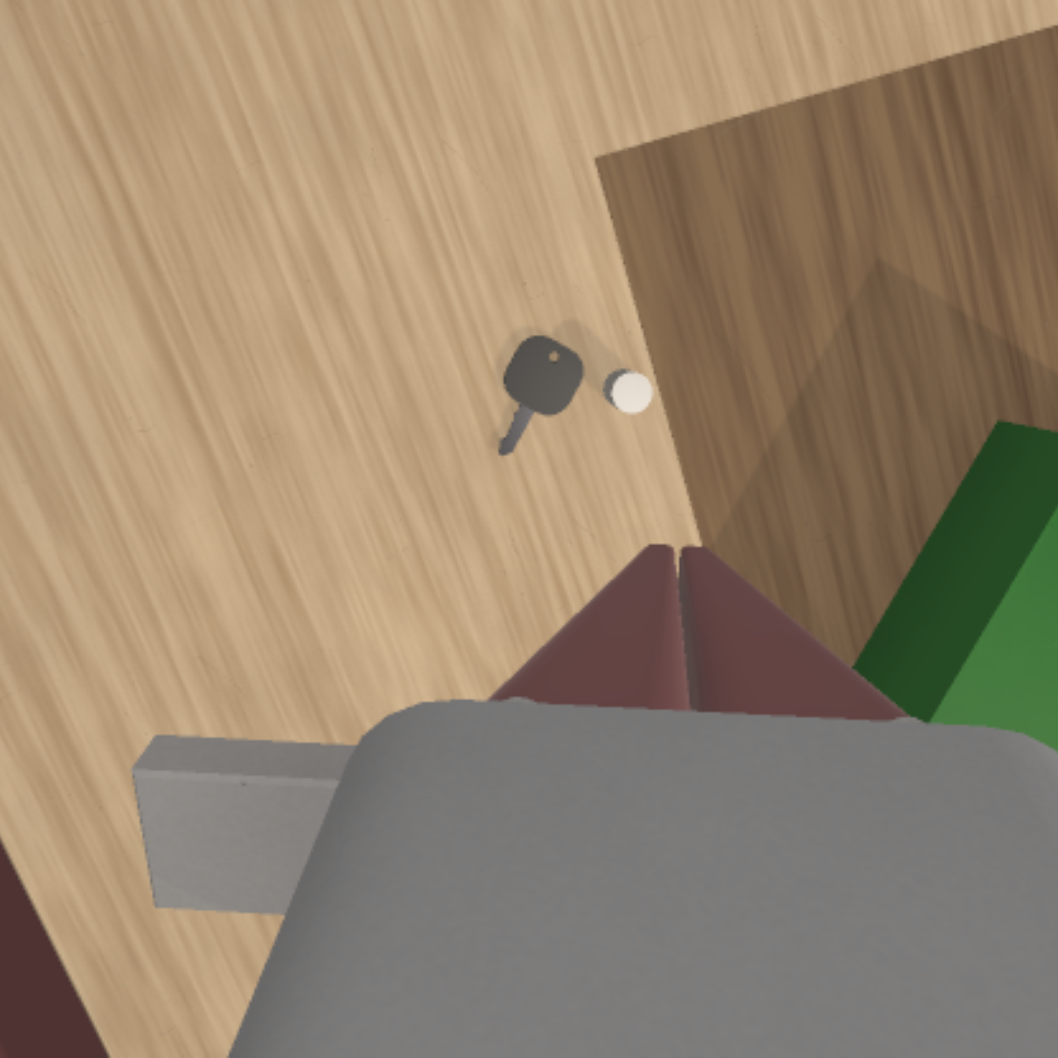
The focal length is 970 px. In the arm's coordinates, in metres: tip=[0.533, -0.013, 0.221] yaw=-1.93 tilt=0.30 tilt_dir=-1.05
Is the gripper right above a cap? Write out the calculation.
Cap: at (626, 390)
Going straight down, the gripper lands at: (514, 412)
Gap right in the picture ≈ 0.041 m
Gap up in the picture ≈ 0.011 m
Picture right, in the arm's axes = (cos(yaw), sin(yaw)) = (cos(-1.93), sin(-1.93)) = (-0.352, -0.936)
Picture up, in the arm's axes = (-sin(yaw), cos(yaw)) = (0.936, -0.352)
Move = gap right × picture right + gap up × picture up = 0.041 × (-0.352, -0.936) + 0.011 × (0.936, -0.352) = (-0.004, -0.042) m
Goal = tip + move = (0.533, -0.013) + (-0.004, -0.042) = (0.529, -0.055) m
Length of the move = √((-0.004)² + (-0.042)²) = 0.042 m
Lined up (within 0.02 m)? 0.042 ≥ 0.02, so no
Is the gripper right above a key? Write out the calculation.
Key: at (540, 382)
Going straight down, the gripper lands at: (514, 412)
Gap right in the picture ≈ 0.009 m
Gap up in the picture ≈ 0.012 m
Picture right, in the arm's axes = (cos(yaw), sin(yaw)) = (cos(-1.93), sin(-1.93)) = (-0.352, -0.936)
Picture up, in the arm's axes = (-sin(yaw), cos(yaw)) = (0.936, -0.352)
Move = gap right × picture right + gap up × picture up = 0.009 × (-0.352, -0.936) + 0.012 × (0.936, -0.352) = (0.008, -0.013) m
Goal = tip + move = (0.533, -0.013) + (0.008, -0.013) = (0.541, -0.026) m
Length of the move = √(0.008² + (-0.013)²) = 0.015 m
Lined up (within 0.02 m)? 0.015 < 0.02, so yes
